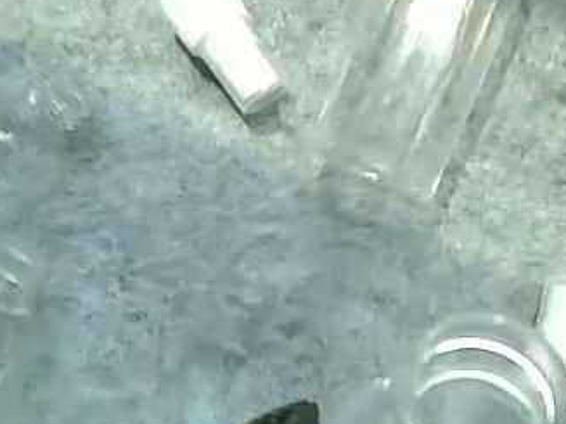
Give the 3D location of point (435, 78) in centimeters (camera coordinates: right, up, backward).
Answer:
(5.0, 4.4, -25.6)

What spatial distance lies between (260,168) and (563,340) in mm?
112

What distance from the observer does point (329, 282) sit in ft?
0.841

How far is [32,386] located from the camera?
0.271 metres

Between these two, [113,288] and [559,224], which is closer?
[559,224]

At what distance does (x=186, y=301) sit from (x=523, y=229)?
4.48 inches

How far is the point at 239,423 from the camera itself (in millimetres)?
258

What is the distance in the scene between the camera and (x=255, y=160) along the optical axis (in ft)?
0.866

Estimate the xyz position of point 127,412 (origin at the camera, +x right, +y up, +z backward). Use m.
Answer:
(-0.051, -0.067, -0.265)

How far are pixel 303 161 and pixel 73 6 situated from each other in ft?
0.301

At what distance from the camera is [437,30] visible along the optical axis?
0.258 m

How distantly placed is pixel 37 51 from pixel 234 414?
5.37 inches

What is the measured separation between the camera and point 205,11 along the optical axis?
0.250 m

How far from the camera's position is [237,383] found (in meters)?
0.259

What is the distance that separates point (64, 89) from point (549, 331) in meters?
0.176

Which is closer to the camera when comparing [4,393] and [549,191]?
[549,191]

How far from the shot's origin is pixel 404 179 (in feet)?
0.837

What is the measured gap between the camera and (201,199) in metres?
0.266

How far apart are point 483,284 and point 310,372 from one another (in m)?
0.064

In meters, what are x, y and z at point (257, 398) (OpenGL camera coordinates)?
(-0.009, -0.062, -0.258)
